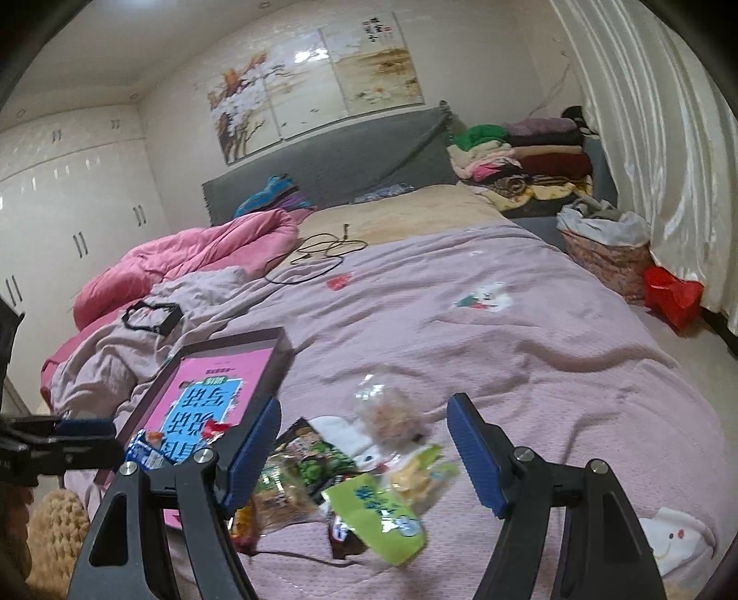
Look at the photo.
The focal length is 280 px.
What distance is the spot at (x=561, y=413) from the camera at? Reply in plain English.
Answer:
From the lens, the spot at (x=561, y=413) is about 8 in away.
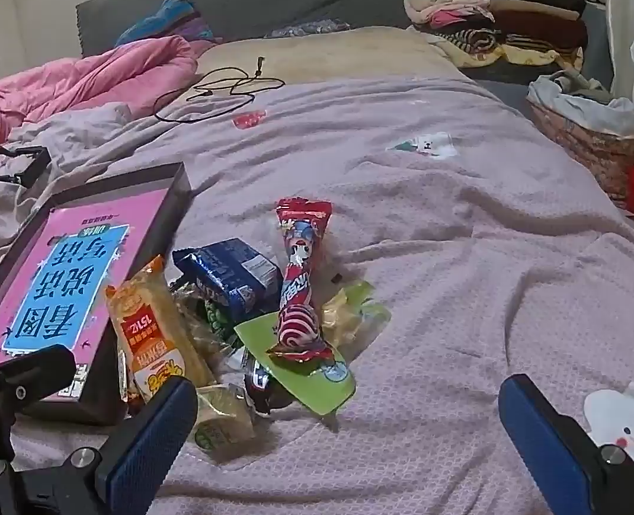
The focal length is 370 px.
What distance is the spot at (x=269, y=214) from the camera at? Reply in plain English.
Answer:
From the lens, the spot at (x=269, y=214) is about 13 in away.
